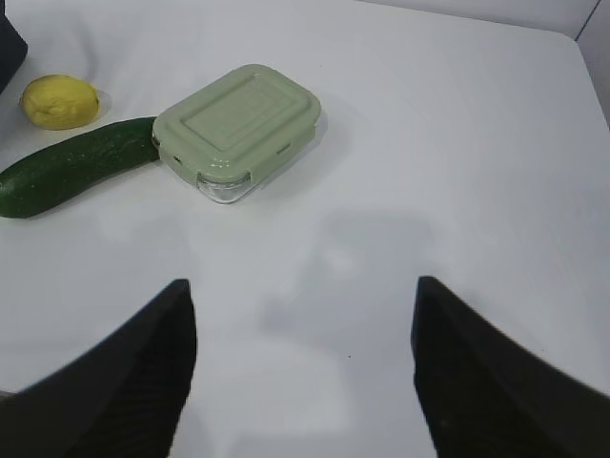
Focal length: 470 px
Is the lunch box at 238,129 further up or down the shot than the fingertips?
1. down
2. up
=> 2.
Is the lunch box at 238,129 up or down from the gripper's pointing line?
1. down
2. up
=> 1.
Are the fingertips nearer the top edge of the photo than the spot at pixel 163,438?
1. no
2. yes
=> 2.
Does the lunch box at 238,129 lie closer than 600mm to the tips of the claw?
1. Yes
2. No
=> 1.
